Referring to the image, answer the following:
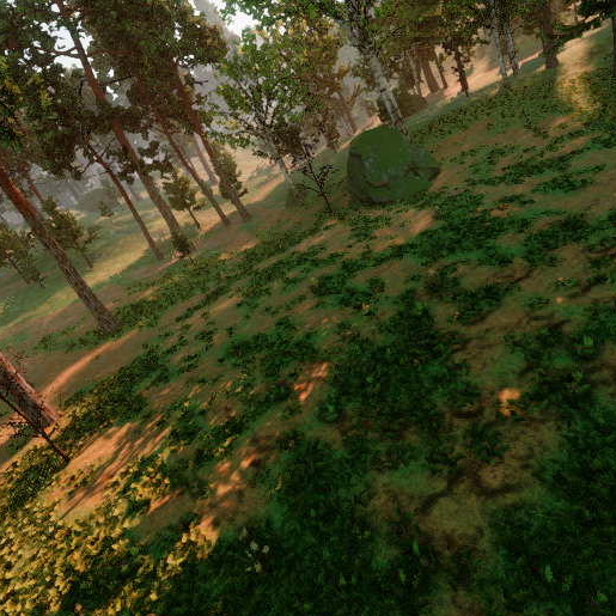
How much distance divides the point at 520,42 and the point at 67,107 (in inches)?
2129

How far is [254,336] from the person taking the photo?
1815cm

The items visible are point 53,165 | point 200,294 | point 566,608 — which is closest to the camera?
point 566,608

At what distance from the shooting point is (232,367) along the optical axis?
16.6 m

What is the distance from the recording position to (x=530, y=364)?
33.0 ft

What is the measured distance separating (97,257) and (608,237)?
52130 millimetres

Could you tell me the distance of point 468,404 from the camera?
9867 mm

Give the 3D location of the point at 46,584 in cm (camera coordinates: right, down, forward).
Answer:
(-725, 763, 1053)

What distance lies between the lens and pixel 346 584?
745cm

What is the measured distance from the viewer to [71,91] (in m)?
38.5

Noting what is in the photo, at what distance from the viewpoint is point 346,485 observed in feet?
30.4

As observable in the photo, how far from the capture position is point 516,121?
93.9 ft

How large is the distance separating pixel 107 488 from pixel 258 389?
606 centimetres

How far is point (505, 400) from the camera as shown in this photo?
31.3 feet

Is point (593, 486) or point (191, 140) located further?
point (191, 140)

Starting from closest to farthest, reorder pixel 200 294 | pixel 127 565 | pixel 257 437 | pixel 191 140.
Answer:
pixel 127 565
pixel 257 437
pixel 200 294
pixel 191 140

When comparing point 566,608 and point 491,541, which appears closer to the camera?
point 566,608

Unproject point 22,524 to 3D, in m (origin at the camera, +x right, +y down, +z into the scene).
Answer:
(-9.91, 7.49, 13.17)

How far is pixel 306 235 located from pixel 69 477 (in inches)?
871

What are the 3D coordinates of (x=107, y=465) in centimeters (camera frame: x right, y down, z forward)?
(-748, 586, 1417)

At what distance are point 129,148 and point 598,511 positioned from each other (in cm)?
4358

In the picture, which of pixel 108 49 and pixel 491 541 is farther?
pixel 108 49

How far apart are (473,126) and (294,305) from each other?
23077mm
